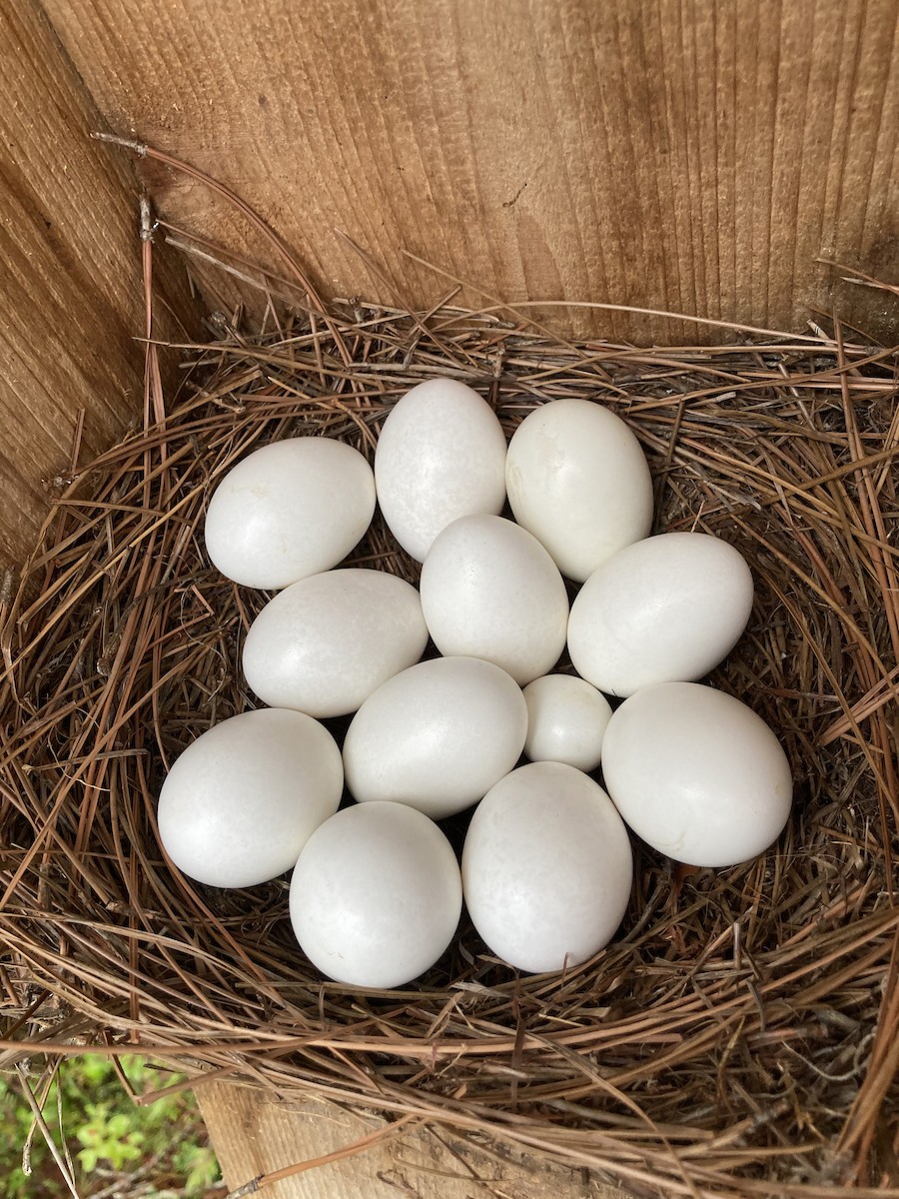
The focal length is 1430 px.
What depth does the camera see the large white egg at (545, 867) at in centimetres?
14.1 centimeters
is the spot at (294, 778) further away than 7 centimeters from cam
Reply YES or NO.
YES
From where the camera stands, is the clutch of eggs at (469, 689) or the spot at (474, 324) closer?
the clutch of eggs at (469, 689)
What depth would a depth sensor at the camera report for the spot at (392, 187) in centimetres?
16.1 centimeters
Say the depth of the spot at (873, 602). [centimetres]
15.0 centimeters
